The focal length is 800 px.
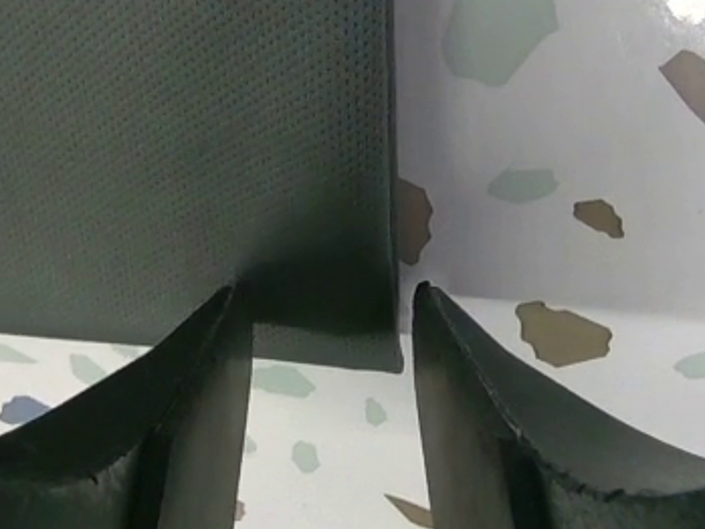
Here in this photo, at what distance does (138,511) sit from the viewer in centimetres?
6.9

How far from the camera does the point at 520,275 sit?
0.499 feet

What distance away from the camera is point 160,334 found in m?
0.17

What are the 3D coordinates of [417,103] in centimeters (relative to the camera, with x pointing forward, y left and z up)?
(13.4, -1.1, 2.7)

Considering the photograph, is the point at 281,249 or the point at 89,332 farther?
the point at 89,332

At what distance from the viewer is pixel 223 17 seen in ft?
0.41

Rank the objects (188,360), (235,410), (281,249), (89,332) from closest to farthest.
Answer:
(188,360), (235,410), (281,249), (89,332)

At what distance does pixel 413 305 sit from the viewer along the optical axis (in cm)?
15.3

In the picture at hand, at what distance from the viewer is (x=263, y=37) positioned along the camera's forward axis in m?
0.12

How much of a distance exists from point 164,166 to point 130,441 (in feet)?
0.25

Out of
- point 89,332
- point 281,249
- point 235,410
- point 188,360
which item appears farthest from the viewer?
point 89,332

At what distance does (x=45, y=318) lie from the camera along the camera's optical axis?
0.570 feet

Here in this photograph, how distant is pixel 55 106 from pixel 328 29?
2.12 inches

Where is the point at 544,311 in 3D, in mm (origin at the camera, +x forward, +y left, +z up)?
(156, -37, -9)

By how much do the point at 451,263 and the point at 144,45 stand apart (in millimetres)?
69

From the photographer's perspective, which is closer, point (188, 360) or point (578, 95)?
point (188, 360)

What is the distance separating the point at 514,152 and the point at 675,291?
4.1cm

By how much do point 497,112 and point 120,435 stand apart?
0.08 m

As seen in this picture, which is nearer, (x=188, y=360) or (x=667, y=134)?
(x=188, y=360)

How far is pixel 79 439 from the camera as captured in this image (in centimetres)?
7.9

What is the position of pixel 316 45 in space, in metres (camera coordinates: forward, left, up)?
(0.124, 0.006, 0.035)

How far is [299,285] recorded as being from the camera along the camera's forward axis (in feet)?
0.51

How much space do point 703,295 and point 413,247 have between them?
5.4 cm
